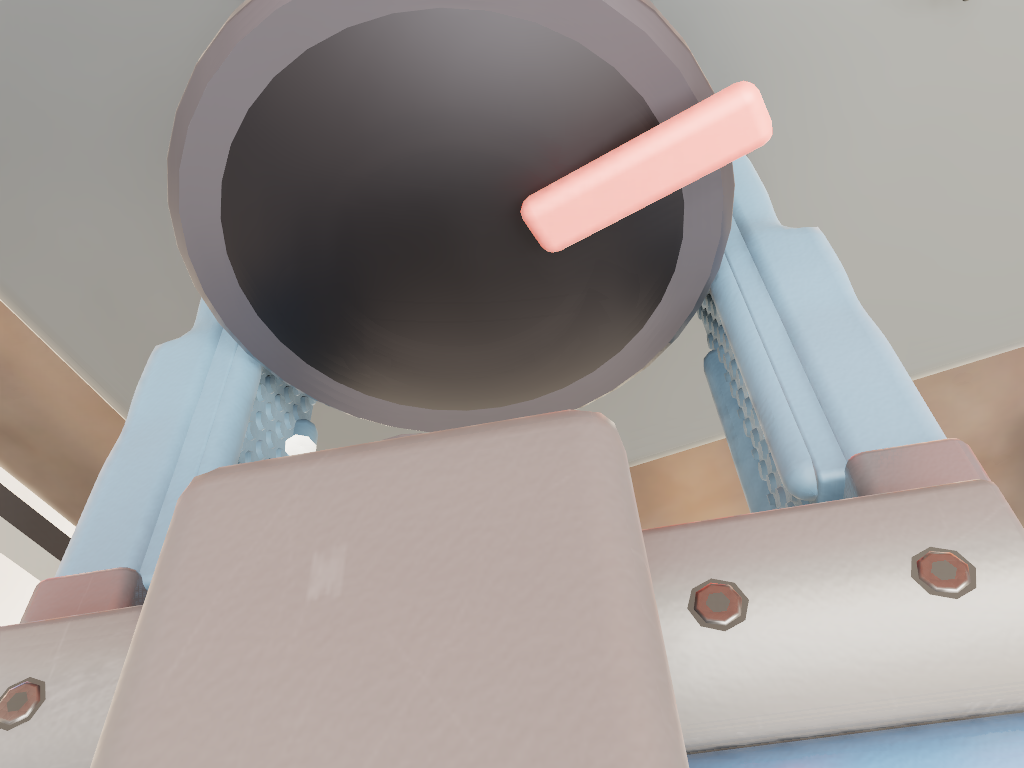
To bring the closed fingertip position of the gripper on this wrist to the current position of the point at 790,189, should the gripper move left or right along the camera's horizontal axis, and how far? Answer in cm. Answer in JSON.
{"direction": "right", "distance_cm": 5.4}

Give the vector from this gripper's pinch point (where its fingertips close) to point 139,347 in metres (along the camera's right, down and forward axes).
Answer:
(-0.070, 0.017, 0.011)

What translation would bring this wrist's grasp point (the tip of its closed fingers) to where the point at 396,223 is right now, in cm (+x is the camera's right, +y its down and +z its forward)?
(-1.0, 0.4, -5.3)

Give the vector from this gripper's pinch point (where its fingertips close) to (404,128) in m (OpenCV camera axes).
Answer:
(-0.008, -0.005, -0.061)

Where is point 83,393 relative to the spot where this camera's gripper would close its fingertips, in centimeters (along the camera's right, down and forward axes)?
(-10.5, 2.6, 5.8)

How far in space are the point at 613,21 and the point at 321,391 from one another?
67mm

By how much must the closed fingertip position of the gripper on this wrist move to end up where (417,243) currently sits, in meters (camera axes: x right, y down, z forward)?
(-0.008, 0.006, -0.051)

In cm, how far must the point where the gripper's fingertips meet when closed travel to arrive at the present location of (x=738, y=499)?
13.5

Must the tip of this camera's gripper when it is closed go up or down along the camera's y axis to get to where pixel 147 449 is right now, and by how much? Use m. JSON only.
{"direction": "down", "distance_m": 0.032}

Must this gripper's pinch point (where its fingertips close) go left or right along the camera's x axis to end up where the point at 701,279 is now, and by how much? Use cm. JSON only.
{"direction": "right", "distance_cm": 3.0}

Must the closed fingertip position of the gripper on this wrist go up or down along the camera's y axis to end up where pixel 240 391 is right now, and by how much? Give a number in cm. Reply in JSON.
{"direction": "down", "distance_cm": 2.5}

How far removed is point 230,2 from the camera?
0.410ft

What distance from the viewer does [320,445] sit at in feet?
0.617

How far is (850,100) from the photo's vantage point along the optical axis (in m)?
0.139

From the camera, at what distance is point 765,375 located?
0.332 feet

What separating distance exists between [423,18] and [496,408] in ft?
0.194

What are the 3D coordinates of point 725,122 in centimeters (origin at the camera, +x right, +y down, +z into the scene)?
(2.3, -2.9, 9.2)

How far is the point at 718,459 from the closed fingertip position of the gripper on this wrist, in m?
0.115

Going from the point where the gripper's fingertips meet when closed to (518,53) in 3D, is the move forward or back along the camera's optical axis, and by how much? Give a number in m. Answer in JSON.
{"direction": "back", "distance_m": 0.063}

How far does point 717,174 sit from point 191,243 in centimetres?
6.8
